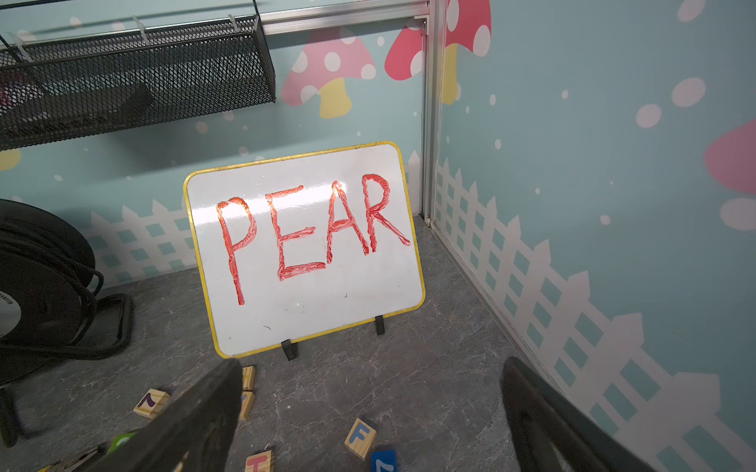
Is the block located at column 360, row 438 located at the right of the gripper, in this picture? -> No.
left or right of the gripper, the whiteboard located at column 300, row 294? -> Left, as far as I can tell.
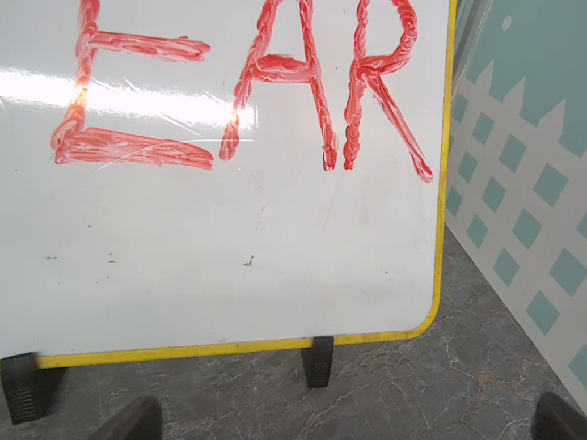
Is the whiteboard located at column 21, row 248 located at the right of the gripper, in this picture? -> No.
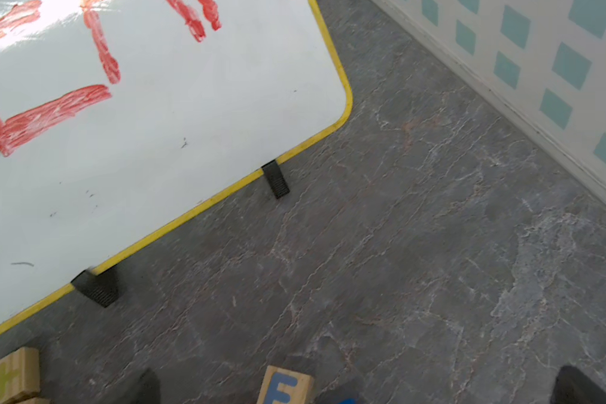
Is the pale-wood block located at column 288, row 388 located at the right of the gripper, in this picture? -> No.
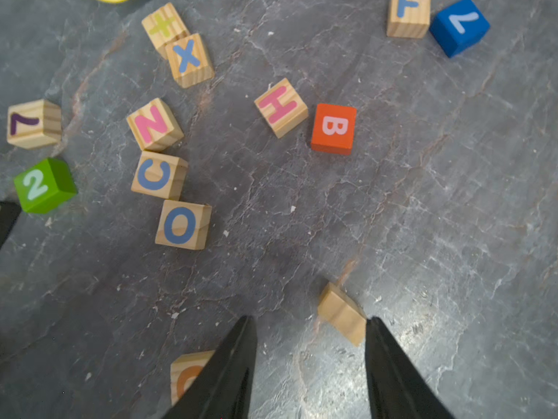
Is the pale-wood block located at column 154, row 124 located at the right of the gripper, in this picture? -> No.
